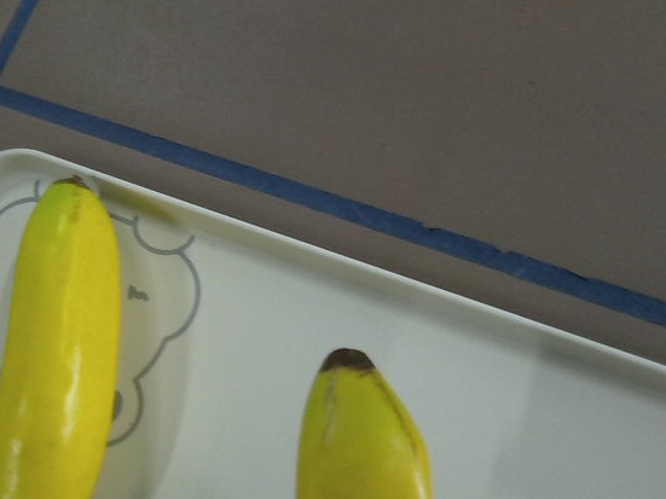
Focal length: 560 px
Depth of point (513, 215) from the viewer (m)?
0.235 m
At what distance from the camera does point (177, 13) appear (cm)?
28.7 cm
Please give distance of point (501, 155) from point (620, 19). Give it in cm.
8.3 cm
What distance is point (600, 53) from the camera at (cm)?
24.9 cm
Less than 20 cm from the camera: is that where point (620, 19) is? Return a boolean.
false
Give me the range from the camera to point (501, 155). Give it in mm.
243 mm
